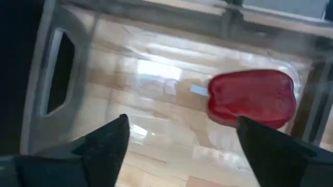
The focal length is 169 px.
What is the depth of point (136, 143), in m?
0.23
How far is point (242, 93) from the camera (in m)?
0.17
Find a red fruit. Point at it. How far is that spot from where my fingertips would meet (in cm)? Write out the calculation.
Where the fingertips would meet: at (183, 123), depth ~ 10.9 cm
Red fruit: at (252, 98), depth ~ 16.6 cm
Forward = object depth - fingertip depth = 16.6 - 10.9 = 5.7 cm
Right of the fingertips ~ 7.4 cm
Down from the fingertips ~ -1.4 cm
Straight-line distance = sqrt(forward**2 + right**2 + down**2) = sqrt(5.7**2 + 7.4**2 + (-1.4)**2) = 9.4 cm
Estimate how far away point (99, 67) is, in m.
0.24
